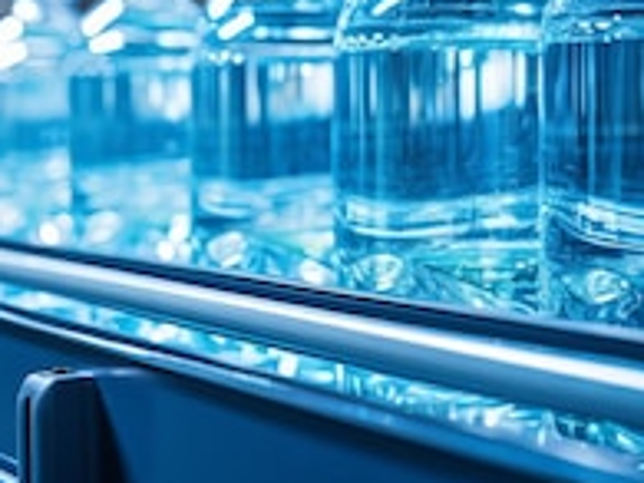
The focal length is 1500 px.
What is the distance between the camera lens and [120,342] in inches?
32.5

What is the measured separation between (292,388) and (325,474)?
49mm

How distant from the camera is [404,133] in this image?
3.51 ft

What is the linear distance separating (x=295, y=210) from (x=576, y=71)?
1.41ft

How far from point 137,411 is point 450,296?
265 millimetres

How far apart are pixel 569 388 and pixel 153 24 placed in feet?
3.42

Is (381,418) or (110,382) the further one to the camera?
(110,382)

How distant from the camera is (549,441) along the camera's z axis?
56 cm

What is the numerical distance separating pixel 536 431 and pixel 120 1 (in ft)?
3.32

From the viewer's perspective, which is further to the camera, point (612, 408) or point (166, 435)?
point (166, 435)

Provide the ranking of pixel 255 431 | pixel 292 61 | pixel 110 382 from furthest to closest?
pixel 292 61 → pixel 110 382 → pixel 255 431

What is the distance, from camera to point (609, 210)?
2.86ft

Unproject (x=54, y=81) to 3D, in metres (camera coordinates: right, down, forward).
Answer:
(-0.32, -0.19, 1.81)

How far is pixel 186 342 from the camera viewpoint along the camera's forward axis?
82 cm

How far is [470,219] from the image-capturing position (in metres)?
1.04

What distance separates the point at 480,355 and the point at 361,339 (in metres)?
0.08

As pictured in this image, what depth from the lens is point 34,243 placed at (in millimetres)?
1099

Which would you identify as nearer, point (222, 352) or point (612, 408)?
point (612, 408)

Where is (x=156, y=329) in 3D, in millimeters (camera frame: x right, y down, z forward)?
(-96, 51, 877)

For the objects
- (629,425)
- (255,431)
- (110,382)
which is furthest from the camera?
(110,382)

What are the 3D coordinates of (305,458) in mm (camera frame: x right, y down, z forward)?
(-7, 93, 654)

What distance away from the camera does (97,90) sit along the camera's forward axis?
153 cm

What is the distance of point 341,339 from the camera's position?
70cm
